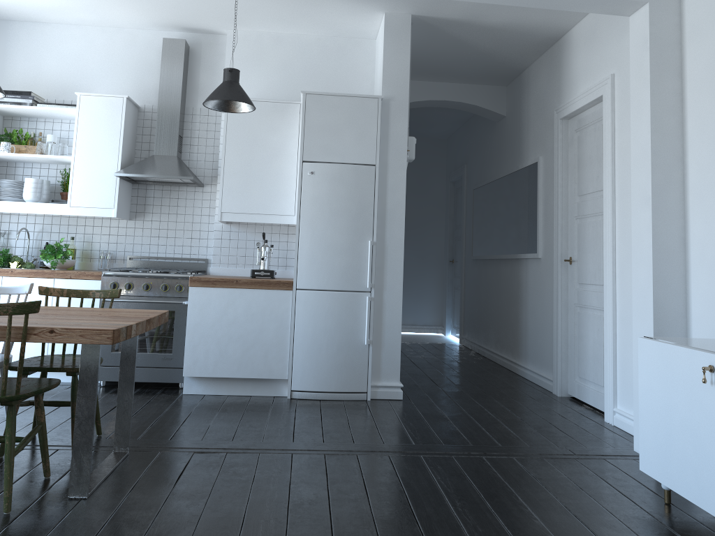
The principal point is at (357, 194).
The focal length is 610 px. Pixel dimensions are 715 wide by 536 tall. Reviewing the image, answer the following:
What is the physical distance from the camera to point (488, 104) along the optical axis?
695 cm

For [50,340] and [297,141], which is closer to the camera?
[50,340]

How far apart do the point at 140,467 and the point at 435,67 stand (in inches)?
186

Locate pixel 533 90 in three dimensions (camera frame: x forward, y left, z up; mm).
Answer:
(6111, -1752, 1038)

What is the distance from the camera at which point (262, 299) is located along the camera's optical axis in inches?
184

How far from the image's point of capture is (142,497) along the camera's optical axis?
103 inches

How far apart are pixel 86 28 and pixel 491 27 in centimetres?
365

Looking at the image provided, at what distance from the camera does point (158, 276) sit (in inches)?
189

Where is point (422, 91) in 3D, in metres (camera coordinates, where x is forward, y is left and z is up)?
(6.90, -0.72, 1.16)

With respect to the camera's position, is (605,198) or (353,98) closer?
(605,198)

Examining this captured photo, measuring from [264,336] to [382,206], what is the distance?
4.42 feet

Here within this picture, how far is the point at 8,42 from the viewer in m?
5.57

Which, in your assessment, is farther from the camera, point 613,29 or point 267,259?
point 267,259

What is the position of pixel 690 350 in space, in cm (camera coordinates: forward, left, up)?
(255, -138, -65)

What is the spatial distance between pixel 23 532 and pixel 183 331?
254 cm

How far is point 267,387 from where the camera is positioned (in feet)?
15.4

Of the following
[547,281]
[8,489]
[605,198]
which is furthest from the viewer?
[547,281]

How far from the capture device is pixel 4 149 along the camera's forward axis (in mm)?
5145

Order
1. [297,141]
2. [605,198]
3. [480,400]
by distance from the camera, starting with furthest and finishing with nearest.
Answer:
[297,141] > [480,400] > [605,198]

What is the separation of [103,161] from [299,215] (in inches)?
68.6

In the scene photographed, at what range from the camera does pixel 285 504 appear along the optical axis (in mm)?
2610

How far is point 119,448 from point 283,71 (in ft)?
11.4

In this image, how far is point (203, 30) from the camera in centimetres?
565
